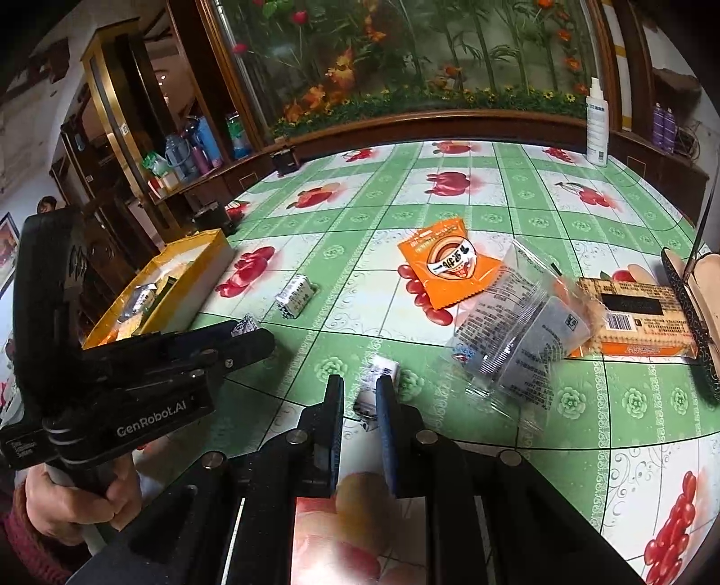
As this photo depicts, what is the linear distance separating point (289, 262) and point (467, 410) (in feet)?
0.743

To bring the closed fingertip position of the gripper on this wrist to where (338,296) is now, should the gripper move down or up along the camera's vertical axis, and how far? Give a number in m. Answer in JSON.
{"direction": "up", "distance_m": 0.048}

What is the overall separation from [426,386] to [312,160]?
0.642m

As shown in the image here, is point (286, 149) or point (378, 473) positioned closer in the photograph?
point (378, 473)

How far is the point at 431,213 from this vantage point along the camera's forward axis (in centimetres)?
28.2

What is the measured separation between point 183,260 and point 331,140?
1.092 metres

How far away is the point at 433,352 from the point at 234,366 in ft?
0.391

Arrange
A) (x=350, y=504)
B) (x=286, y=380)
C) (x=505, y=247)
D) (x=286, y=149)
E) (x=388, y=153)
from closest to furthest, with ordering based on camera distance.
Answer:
1. (x=350, y=504)
2. (x=286, y=380)
3. (x=505, y=247)
4. (x=388, y=153)
5. (x=286, y=149)

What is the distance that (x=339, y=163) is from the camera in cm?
52.1

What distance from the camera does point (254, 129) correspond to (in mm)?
1189

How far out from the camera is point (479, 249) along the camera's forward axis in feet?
0.729

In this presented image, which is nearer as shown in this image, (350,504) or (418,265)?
(350,504)

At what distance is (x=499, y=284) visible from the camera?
14.1 cm

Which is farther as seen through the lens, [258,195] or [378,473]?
[258,195]

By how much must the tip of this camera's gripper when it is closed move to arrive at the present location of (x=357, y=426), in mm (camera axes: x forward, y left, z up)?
(17, 0, -29)

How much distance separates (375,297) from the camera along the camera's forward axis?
0.213m

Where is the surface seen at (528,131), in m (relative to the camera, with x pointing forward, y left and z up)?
(0.802, -0.723, 0.748)

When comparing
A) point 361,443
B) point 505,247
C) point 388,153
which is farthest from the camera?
point 388,153

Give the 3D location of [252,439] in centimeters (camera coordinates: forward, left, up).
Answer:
(15.4, 6.6, -8.3)

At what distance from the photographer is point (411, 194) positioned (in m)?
0.330

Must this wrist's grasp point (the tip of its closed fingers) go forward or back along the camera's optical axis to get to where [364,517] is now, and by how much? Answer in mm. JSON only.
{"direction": "back", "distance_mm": 21}

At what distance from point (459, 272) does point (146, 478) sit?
0.302 metres

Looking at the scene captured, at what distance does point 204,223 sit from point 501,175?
1.488 ft

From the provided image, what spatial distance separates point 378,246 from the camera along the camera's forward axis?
0.261 meters

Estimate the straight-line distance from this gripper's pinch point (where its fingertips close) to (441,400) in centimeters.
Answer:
5.1

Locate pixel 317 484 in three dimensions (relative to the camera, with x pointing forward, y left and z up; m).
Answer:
(0.065, 0.011, -0.049)

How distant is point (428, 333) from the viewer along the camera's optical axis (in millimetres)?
177
